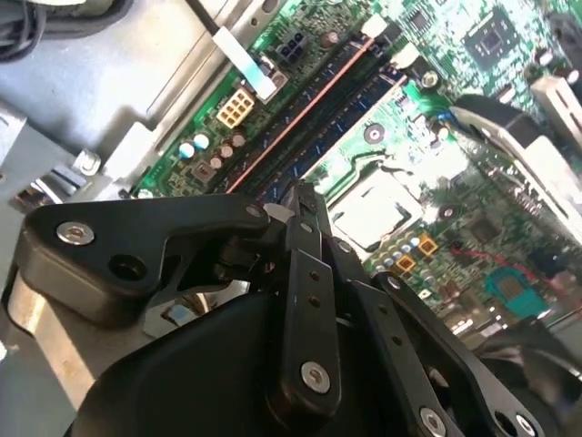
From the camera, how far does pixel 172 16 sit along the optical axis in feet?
0.605

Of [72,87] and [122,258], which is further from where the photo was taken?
[72,87]

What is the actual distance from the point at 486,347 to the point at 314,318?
7.68 inches

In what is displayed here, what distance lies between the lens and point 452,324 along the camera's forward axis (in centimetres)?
27.6

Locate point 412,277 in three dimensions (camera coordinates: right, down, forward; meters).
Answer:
(0.087, 0.042, 0.256)

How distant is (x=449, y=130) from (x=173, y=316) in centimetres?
22.9

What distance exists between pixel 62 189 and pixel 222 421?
195 mm

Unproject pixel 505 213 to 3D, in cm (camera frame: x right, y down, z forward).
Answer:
(14.1, -0.3, 23.3)

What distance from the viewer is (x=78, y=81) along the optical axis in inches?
7.78

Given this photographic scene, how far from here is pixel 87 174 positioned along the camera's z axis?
0.201 m

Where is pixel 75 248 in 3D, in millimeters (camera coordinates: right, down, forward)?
(-40, 6, 66)

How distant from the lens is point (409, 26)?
0.176 metres

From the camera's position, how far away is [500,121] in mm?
139

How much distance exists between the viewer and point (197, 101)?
0.651 ft

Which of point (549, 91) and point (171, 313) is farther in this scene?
point (171, 313)

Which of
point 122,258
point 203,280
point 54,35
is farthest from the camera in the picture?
point 54,35

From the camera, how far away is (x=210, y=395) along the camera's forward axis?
0.192 feet

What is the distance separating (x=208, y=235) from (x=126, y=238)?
0.024 meters

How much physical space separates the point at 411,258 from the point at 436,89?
0.109 meters

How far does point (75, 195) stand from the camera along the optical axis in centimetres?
20.1

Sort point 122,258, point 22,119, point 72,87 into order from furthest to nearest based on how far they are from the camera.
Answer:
1. point 72,87
2. point 22,119
3. point 122,258

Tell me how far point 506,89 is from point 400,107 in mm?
57
